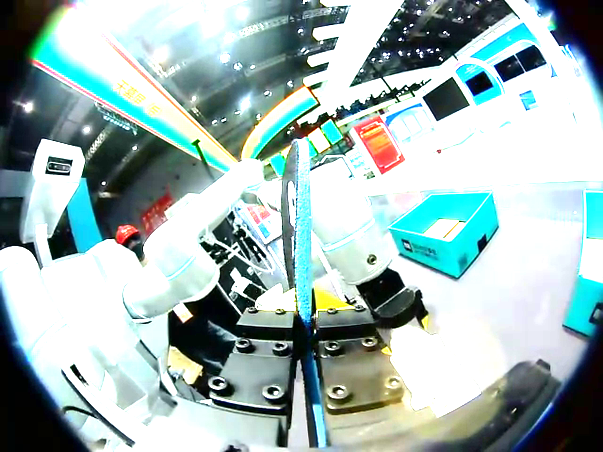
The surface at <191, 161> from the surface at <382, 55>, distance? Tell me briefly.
The distance separating the surface at <191, 161> and the surface at <382, 55> is roughly 9.16m.
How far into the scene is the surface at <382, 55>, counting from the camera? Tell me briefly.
The camera sees the surface at <382, 55> at a depth of 5.86m.
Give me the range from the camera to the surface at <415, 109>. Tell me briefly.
The surface at <415, 109> appears at a camera distance of 6.47m.
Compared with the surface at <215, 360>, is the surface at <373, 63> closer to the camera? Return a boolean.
False
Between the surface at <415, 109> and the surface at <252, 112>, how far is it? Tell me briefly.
A string stretched from the surface at <252, 112> to the surface at <415, 109> would measure 6.86m.
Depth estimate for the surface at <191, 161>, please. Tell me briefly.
The surface at <191, 161> has a depth from the camera of 7.05m.
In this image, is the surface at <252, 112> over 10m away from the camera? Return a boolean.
False
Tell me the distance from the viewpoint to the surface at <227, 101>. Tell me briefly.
Looking through the camera, the surface at <227, 101> is about 6.09m away.
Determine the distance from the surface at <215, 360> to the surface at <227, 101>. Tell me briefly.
The Euclidean distance from the surface at <215, 360> to the surface at <227, 101> measures 7.65m.
